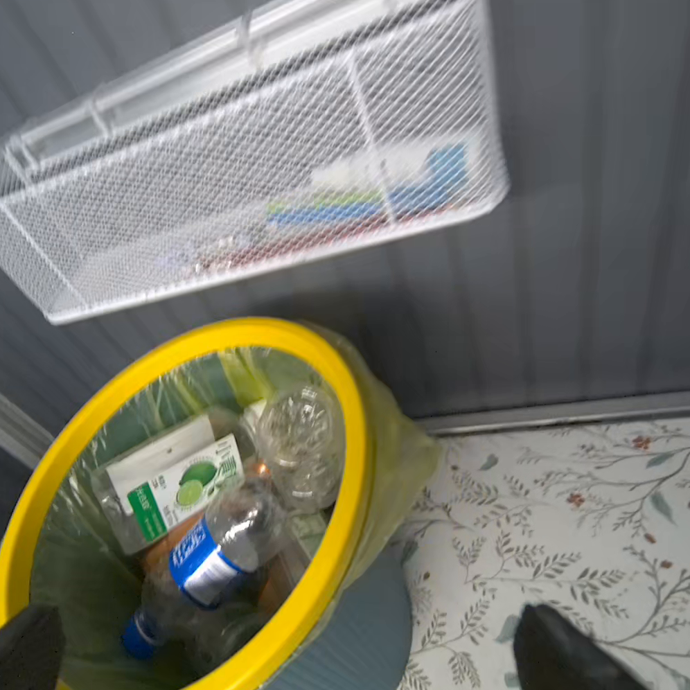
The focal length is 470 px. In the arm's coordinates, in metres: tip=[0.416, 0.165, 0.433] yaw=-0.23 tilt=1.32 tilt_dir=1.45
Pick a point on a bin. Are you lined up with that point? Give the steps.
Bin: pixel (311, 679)
Spot straight below the gripper: below the image
Gap right in the image ~ -0.080 m
Gap up in the image ~ 0.059 m
Image right, in the arm's axes = (cos(yaw), sin(yaw)) = (cos(-0.23), sin(-0.23)) = (0.974, -0.228)
Image up, in the arm's axes = (-sin(yaw), cos(yaw)) = (0.228, 0.974)
Move = gap right * image right + gap up * image up = -0.080 * (0.974, -0.228) + 0.059 * (0.228, 0.974) = (-0.064, 0.076) m
Goal = tip + move = (0.416, 0.165) + (-0.064, 0.076) = (0.352, 0.241) m
Distance to move = sqrt((-0.064)**2 + 0.076**2) = 0.099 m
Lined up (within 0.02 m)? 0.099 >= 0.02, so no
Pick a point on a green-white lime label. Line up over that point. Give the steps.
Green-white lime label: pixel (168, 494)
Spot straight below the gripper: below the image
Gap right in the image ~ -0.186 m
Gap up in the image ~ 0.190 m
Image right, in the arm's axes = (cos(yaw), sin(yaw)) = (cos(-0.23), sin(-0.23)) = (0.974, -0.228)
Image up, in the arm's axes = (-sin(yaw), cos(yaw)) = (0.228, 0.974)
Move = gap right * image right + gap up * image up = -0.186 * (0.974, -0.228) + 0.190 * (0.228, 0.974) = (-0.138, 0.227) m
Goal = tip + move = (0.416, 0.165) + (-0.138, 0.227) = (0.278, 0.392) m
Distance to move = sqrt((-0.138)**2 + 0.227**2) = 0.266 m
Lined up before moving (within 0.02 m)? 0.266 >= 0.02, so no
